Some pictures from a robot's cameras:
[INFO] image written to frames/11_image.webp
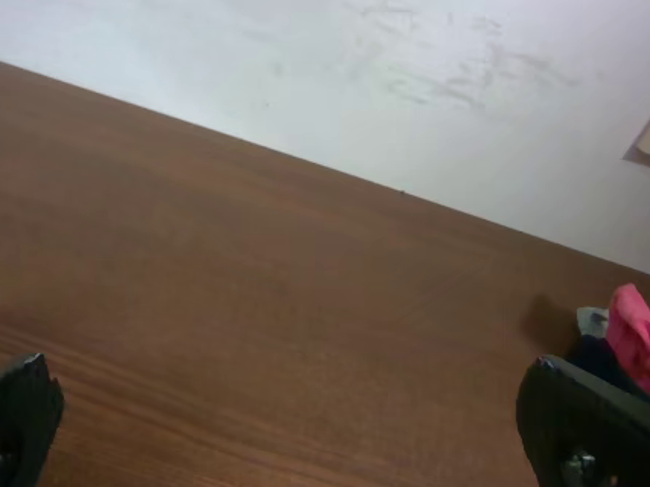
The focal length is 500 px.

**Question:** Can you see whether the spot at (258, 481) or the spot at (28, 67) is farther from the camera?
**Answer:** The spot at (28, 67).

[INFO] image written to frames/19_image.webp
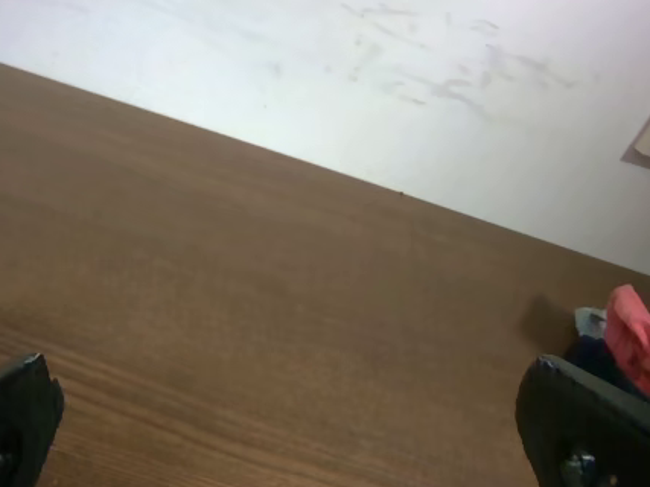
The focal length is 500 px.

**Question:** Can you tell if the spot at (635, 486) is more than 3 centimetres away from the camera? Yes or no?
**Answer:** Yes.

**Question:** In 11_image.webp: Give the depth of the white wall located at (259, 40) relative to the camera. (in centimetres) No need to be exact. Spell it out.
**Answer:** Fifty-five centimetres.

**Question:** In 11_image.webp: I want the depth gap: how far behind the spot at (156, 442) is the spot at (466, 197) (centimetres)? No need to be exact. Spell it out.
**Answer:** Thirty-eight centimetres.

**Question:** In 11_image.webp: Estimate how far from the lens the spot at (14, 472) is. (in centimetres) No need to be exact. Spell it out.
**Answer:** Eight centimetres.

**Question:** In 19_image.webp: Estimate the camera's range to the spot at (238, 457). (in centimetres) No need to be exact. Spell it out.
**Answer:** Twenty-seven centimetres.

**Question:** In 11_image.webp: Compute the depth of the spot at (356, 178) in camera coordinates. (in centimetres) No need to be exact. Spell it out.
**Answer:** Sixty-three centimetres.

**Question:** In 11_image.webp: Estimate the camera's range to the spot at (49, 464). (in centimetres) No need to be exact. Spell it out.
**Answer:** Twenty-three centimetres.

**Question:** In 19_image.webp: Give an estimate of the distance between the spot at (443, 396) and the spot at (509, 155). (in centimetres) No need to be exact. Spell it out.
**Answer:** Thirty-five centimetres.

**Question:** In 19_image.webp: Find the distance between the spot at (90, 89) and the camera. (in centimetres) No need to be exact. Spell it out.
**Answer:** Fifty-nine centimetres.

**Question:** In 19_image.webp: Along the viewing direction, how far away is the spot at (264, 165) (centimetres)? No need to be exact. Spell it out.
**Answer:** Fifty-eight centimetres.

